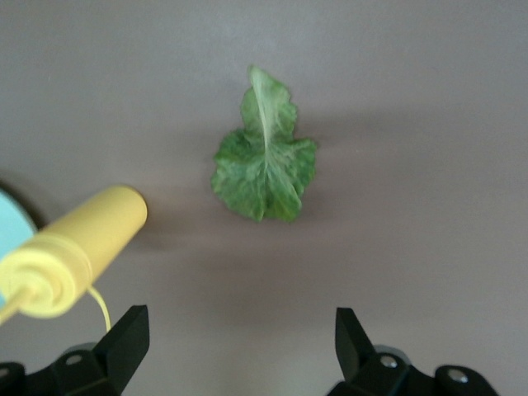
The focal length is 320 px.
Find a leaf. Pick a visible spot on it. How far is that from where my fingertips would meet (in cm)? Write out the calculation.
Where the fingertips would meet: pixel (245, 315), depth ≈ 16.4 cm
Leaf: pixel (262, 175), depth ≈ 36.5 cm
Ahead = object depth - fingertip depth = 36.5 - 16.4 = 20.1 cm
Right of the fingertips ≈ 0.7 cm
Down from the fingertips ≈ -8.7 cm
Straight-line distance = √(ahead² + right² + down²) = √(20.1² + 0.7² + (-8.7)²) = 21.9 cm
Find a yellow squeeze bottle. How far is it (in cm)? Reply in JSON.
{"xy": [46, 274], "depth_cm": 23.6}
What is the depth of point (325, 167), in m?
0.38
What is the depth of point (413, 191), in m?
0.38
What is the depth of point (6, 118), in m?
0.37
